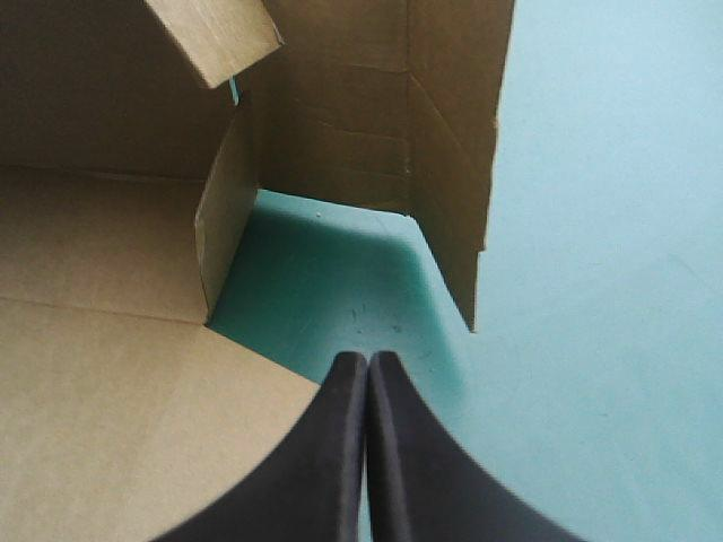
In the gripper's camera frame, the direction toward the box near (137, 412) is down.
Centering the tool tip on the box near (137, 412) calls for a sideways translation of 11.0 cm to the left.
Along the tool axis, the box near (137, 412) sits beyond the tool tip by 12.4 cm.
